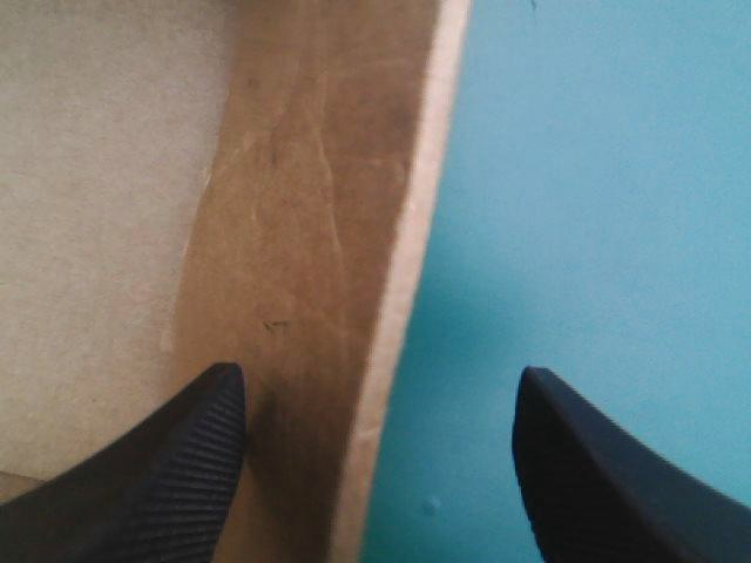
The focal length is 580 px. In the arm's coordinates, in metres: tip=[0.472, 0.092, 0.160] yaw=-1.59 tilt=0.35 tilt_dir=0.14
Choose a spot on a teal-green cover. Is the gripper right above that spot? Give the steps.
Teal-green cover: at (610, 176)
Spot straight below the gripper: (380, 406)
Gap right in the image: about 0.070 m
Gap up in the image: about 0.057 m
Image right, in the arm's axes = (cos(yaw), sin(yaw)) = (cos(-1.59), sin(-1.59)) = (-0.019, -1.000)
Image up, in the arm's axes = (-sin(yaw), cos(yaw)) = (1.000, -0.019)
Move = gap right * image right + gap up * image up = 0.070 * (-0.019, -1.000) + 0.057 * (1.000, -0.019) = (0.056, -0.071) m
Goal = tip + move = (0.472, 0.092) + (0.056, -0.071) = (0.528, 0.021) m
Distance to move = sqrt(0.056^2 + (-0.071)^2) = 0.090 m
Lined up (within 0.02 m)? 0.090 >= 0.02, so no
